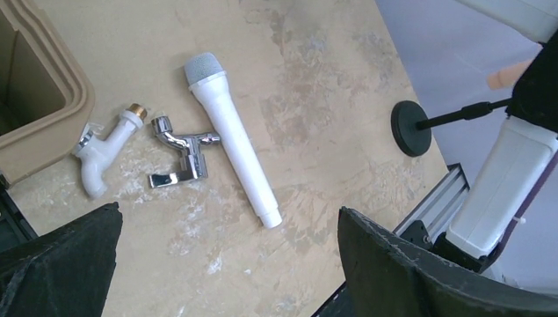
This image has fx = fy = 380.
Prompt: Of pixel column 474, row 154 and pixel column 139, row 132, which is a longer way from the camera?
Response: Pixel column 474, row 154 is the more distant one.

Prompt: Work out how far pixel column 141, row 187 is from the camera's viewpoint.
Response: It's 41.2 cm away.

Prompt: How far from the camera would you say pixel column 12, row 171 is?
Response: Its depth is about 19.9 cm.

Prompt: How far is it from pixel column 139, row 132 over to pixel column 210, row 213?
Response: Around 12.9 cm, point to point.

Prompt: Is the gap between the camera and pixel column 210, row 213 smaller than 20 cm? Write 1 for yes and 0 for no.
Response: 0

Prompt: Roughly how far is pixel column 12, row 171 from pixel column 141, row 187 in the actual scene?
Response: Roughly 21.5 cm.

